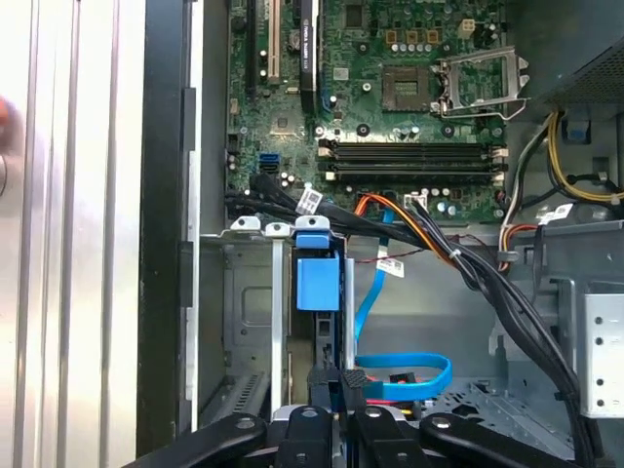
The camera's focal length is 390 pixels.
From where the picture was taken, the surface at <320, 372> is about 6 inches away.
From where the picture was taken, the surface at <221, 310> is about 13 inches away.
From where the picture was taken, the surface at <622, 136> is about 14 inches away.
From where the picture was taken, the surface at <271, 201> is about 11 inches away.
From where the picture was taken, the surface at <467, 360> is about 14 inches away.
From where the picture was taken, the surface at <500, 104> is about 13 inches away.
